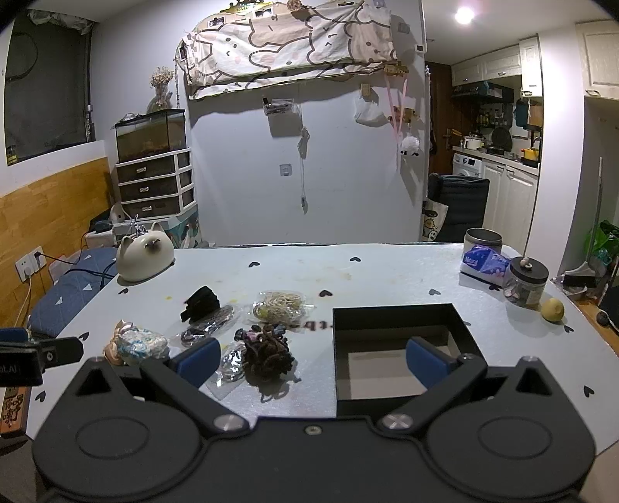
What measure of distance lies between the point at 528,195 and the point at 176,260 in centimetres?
225.6

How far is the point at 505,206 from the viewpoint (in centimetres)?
202.5

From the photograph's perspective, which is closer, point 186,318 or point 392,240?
point 186,318

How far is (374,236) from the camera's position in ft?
4.653

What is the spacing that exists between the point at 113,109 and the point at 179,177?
2.193 feet

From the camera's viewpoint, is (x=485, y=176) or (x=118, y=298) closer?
(x=118, y=298)

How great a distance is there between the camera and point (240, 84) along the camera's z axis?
1052mm

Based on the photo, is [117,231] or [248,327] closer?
[248,327]

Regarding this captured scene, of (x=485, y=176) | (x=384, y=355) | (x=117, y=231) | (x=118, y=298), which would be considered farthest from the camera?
(x=485, y=176)

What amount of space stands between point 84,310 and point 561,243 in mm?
2315

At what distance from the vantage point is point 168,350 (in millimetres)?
429

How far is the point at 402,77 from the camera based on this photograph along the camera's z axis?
1.029 m

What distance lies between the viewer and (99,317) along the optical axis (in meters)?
0.513

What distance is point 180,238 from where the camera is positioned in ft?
3.893

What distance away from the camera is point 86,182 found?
106.8 cm

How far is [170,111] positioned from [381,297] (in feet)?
3.778

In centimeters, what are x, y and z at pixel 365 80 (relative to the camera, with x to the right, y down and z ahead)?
(21.9, -83.0, 106.3)

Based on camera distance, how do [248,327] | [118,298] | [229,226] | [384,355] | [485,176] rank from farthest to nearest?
[485,176] > [229,226] > [118,298] > [248,327] > [384,355]

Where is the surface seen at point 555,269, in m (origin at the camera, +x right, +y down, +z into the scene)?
(1.591, 0.002, 1.422)

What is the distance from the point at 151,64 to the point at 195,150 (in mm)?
563

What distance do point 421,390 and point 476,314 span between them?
0.233 meters

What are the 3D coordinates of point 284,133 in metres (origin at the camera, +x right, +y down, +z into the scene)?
(-0.142, -0.615, 1.202)

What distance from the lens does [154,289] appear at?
2.041 feet
